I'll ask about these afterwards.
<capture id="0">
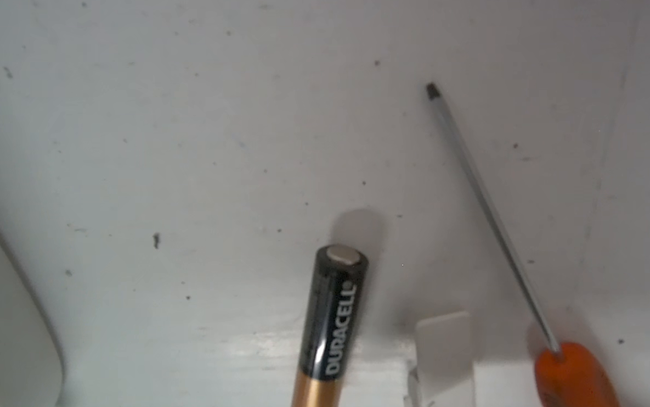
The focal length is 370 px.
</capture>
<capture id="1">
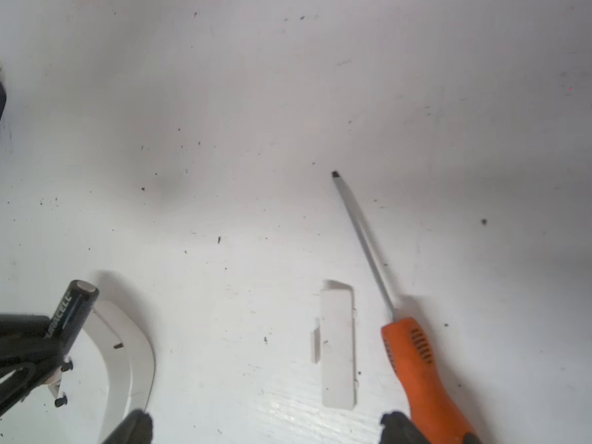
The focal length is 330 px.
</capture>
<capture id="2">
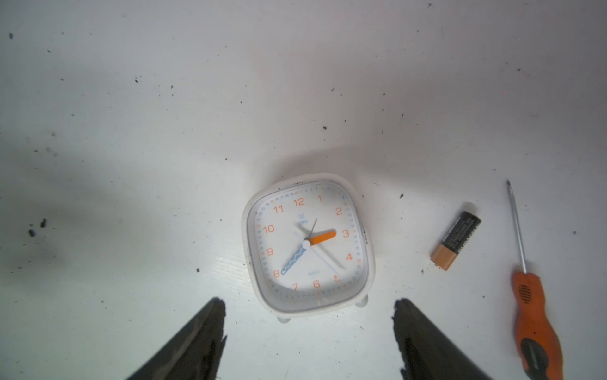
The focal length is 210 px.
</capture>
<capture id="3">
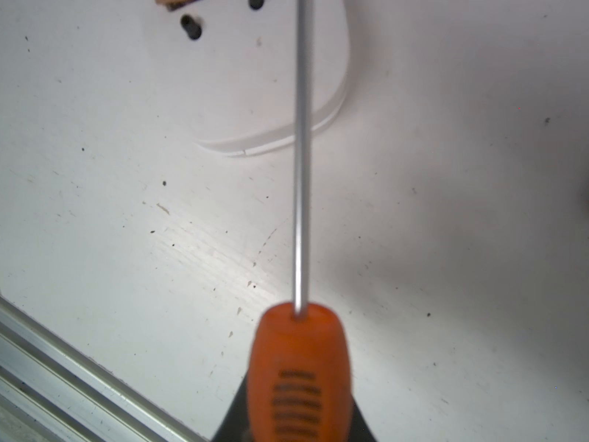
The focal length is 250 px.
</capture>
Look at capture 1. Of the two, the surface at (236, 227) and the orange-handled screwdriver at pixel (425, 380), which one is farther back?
the surface at (236, 227)
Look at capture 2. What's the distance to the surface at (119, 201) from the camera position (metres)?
0.199 m
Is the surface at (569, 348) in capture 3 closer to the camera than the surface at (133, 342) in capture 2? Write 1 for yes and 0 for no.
1
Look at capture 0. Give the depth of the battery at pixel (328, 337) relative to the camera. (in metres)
0.096 m
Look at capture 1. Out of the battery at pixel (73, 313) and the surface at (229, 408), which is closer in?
the battery at pixel (73, 313)
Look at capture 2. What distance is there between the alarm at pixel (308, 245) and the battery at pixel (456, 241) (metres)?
0.121 m
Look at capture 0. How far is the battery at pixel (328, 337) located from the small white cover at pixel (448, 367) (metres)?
0.041 m
